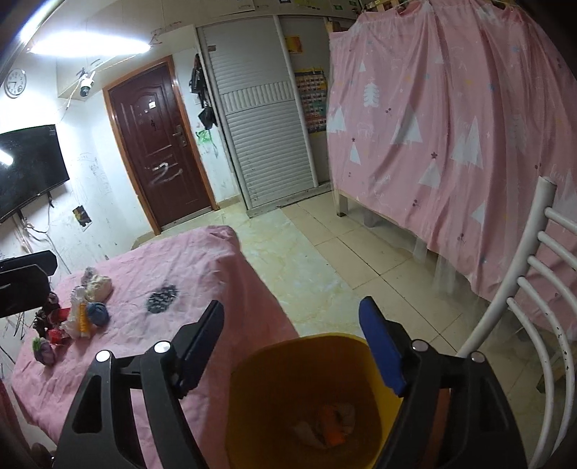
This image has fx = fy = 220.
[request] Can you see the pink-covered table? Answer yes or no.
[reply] yes
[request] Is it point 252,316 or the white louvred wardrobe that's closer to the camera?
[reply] point 252,316
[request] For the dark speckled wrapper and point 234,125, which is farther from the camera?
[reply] point 234,125
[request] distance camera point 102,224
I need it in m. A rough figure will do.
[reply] 1.6 m
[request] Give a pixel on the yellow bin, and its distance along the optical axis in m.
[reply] 285,364, 0.3 m
